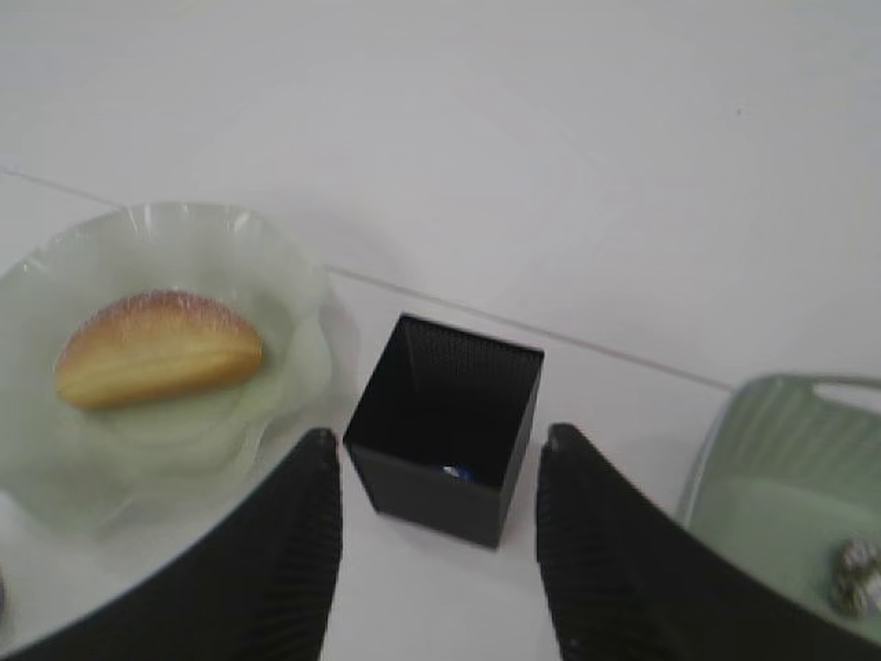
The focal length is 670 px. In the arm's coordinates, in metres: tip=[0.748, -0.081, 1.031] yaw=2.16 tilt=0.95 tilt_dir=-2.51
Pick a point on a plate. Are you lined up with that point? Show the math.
Plate: at (277, 277)
Going straight down, the gripper lands at: (458, 608)
Error right in the image ~ -0.110 m
Error up in the image ~ 0.194 m
Image right, in the arm's axes = (cos(yaw), sin(yaw)) = (cos(2.16), sin(2.16)) = (-0.556, 0.831)
Image up, in the arm's axes = (-sin(yaw), cos(yaw)) = (-0.831, -0.556)
Move = error right * image right + error up * image up = -0.110 * (-0.556, 0.831) + 0.194 * (-0.831, -0.556) = (-0.100, -0.199) m
Goal = tip + move = (0.748, -0.081) + (-0.100, -0.199) = (0.648, -0.280) m
Distance to move = sqrt((-0.100)**2 + (-0.199)**2) = 0.223 m
Lined up (within 0.02 m)? 0.223 >= 0.02, so no
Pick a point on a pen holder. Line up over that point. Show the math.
Pen holder: at (443, 426)
Going straight down, the gripper lands at: (458, 608)
Error right in the image ~ -0.006 m
Error up in the image ~ 0.098 m
Image right, in the arm's axes = (cos(yaw), sin(yaw)) = (cos(2.16), sin(2.16)) = (-0.556, 0.831)
Image up, in the arm's axes = (-sin(yaw), cos(yaw)) = (-0.831, -0.556)
Move = error right * image right + error up * image up = -0.006 * (-0.556, 0.831) + 0.098 * (-0.831, -0.556) = (-0.078, -0.059) m
Goal = tip + move = (0.748, -0.081) + (-0.078, -0.059) = (0.670, -0.140) m
Distance to move = sqrt((-0.078)**2 + (-0.059)**2) = 0.098 m
Lined up before the move (within 0.02 m)? 0.098 >= 0.02, so no
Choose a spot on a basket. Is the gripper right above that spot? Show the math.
Basket: at (770, 455)
Going straight down, the gripper lands at: (458, 608)
Error right in the image ~ 0.169 m
Error up in the image ~ 0.071 m
Image right, in the arm's axes = (cos(yaw), sin(yaw)) = (cos(2.16), sin(2.16)) = (-0.556, 0.831)
Image up, in the arm's axes = (-sin(yaw), cos(yaw)) = (-0.831, -0.556)
Move = error right * image right + error up * image up = 0.169 * (-0.556, 0.831) + 0.071 * (-0.831, -0.556) = (-0.153, 0.101) m
Goal = tip + move = (0.748, -0.081) + (-0.153, 0.101) = (0.595, 0.020) m
Distance to move = sqrt((-0.153)**2 + 0.101**2) = 0.183 m
Lined up (within 0.02 m)? 0.183 >= 0.02, so no
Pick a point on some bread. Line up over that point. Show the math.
Bread: at (153, 346)
Going straight down, the gripper lands at: (458, 608)
Error right in the image ~ -0.164 m
Error up in the image ~ 0.131 m
Image right, in the arm's axes = (cos(yaw), sin(yaw)) = (cos(2.16), sin(2.16)) = (-0.556, 0.831)
Image up, in the arm's axes = (-sin(yaw), cos(yaw)) = (-0.831, -0.556)
Move = error right * image right + error up * image up = -0.164 * (-0.556, 0.831) + 0.131 * (-0.831, -0.556) = (-0.018, -0.209) m
Goal = tip + move = (0.748, -0.081) + (-0.018, -0.209) = (0.730, -0.290) m
Distance to move = sqrt((-0.018)**2 + (-0.209)**2) = 0.210 m
Lined up before the move (within 0.02 m)? 0.210 >= 0.02, so no
